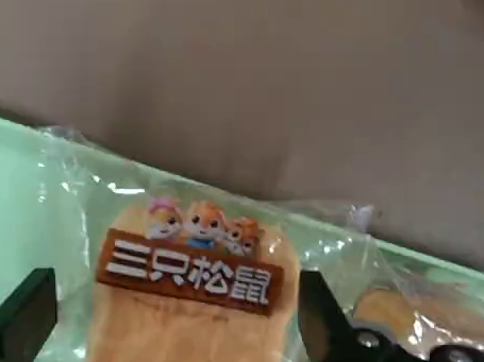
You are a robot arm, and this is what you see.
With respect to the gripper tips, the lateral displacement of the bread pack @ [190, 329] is 4 mm to the right.
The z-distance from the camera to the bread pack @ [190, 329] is 149 mm.
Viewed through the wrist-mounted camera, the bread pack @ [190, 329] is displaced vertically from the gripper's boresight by 16 mm down.
